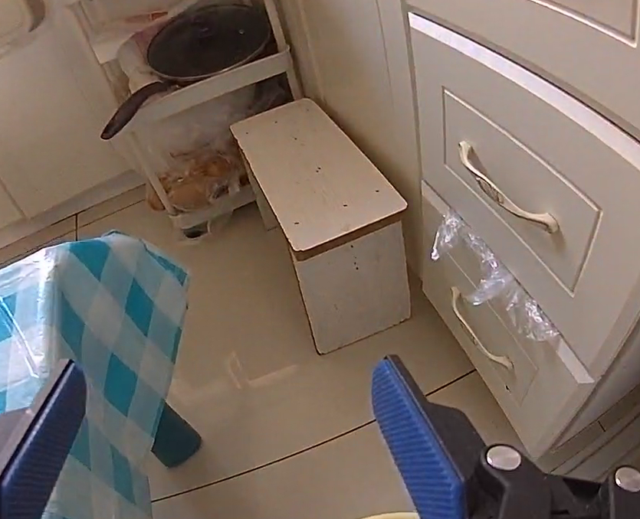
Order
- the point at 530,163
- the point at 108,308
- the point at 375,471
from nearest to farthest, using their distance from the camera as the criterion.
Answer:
1. the point at 530,163
2. the point at 108,308
3. the point at 375,471

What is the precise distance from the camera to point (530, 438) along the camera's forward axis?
0.527m

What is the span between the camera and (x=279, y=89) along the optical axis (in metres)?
0.939

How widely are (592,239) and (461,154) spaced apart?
0.163m

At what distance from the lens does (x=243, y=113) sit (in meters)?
0.945

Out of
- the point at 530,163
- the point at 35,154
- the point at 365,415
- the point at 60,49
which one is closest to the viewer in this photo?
the point at 530,163

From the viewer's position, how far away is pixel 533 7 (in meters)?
0.270

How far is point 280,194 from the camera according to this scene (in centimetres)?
69.0

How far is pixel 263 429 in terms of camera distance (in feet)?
2.346

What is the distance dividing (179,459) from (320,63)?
698 millimetres

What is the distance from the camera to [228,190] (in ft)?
3.245

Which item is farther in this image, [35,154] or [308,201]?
[35,154]

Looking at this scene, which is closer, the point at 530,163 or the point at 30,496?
the point at 30,496

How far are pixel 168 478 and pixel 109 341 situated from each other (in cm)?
32.2

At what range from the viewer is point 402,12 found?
447mm

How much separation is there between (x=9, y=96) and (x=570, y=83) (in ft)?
3.560

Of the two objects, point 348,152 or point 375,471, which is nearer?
point 375,471

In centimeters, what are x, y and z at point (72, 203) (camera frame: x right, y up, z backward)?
(-65.0, 15.0, -112.1)

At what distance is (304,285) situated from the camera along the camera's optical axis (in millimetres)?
679

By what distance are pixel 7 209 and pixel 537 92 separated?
4.027ft

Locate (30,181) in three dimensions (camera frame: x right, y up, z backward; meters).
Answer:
(-0.730, 0.199, -1.026)

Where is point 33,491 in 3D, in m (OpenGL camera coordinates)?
(-0.053, -0.047, -0.071)

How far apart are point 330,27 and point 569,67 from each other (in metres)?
0.459
